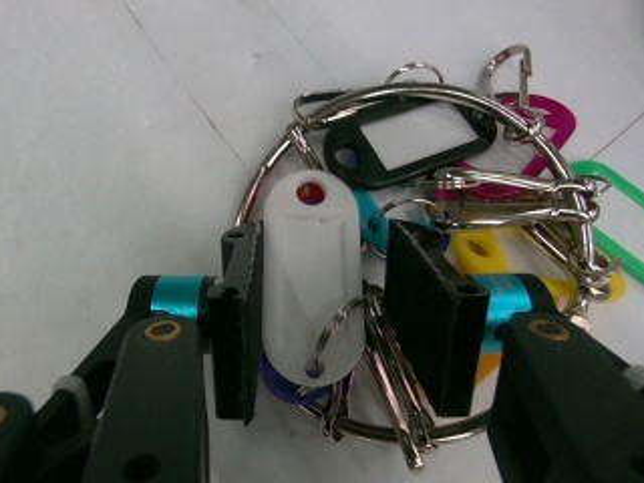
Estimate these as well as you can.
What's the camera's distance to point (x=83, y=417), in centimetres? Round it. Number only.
6
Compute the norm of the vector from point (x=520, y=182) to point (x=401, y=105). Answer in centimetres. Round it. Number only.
3
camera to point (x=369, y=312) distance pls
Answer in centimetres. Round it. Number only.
9
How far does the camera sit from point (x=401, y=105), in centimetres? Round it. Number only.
11
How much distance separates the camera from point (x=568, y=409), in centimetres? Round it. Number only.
5
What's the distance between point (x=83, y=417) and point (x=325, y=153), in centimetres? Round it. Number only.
8
